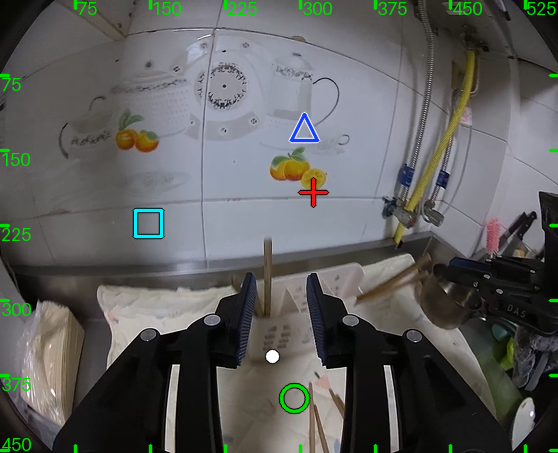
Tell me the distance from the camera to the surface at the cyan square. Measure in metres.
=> 0.281
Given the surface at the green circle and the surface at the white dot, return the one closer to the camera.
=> surface at the green circle
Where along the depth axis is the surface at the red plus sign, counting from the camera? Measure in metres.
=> 0.358
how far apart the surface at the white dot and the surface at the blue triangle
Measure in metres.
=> 0.359
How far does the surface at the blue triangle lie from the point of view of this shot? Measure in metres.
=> 0.294
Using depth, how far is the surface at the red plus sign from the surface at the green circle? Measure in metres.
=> 0.339
